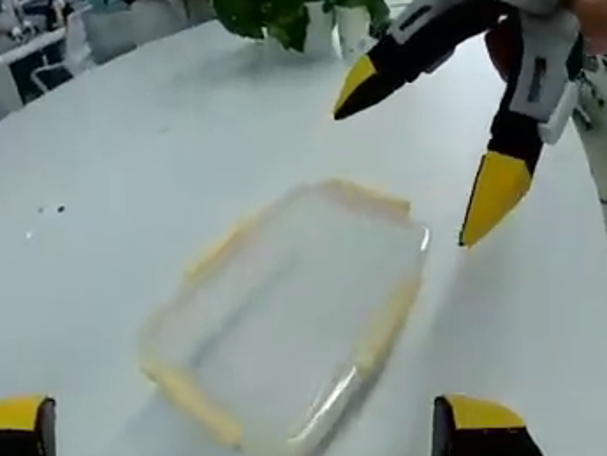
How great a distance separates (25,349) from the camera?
0.787 ft

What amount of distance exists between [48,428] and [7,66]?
3.266 m

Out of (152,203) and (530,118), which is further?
(152,203)

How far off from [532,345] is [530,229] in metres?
0.138

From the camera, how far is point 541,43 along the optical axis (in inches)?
5.69

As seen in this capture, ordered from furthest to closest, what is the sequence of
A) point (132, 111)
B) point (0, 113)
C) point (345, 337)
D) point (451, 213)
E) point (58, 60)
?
point (58, 60)
point (0, 113)
point (132, 111)
point (451, 213)
point (345, 337)

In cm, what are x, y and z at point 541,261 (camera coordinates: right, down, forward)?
(22.2, 3.0, 29.5)

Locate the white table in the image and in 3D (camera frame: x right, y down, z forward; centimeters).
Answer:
[25, 277], at (-28.3, 5.2, 30.3)

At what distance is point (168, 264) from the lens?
312 mm

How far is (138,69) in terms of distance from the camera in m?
0.826

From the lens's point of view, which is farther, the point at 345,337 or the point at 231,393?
the point at 345,337

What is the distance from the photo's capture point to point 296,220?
350 mm

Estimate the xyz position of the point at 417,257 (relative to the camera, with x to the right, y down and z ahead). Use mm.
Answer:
(98, 25, 308)

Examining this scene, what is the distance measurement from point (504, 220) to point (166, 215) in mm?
345

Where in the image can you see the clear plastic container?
[289, 316]

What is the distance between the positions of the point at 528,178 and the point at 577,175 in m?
0.363

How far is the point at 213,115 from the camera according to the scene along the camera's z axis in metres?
0.544

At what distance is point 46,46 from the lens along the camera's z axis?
8.083 feet

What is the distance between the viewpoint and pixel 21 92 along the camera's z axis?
2436mm
